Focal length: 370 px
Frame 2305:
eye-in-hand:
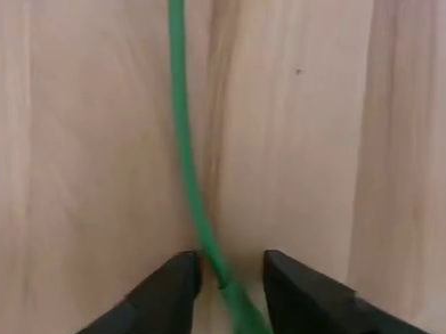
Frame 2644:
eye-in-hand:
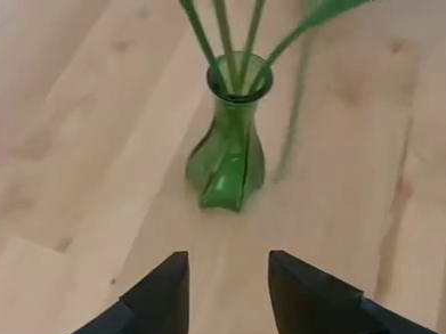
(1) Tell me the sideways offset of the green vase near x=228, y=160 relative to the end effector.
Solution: 15 millimeters to the right
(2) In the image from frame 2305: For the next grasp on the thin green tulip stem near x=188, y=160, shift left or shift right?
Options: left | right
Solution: left
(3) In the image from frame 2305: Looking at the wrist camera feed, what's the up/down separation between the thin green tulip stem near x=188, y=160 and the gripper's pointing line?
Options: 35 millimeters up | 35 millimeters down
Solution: 35 millimeters up
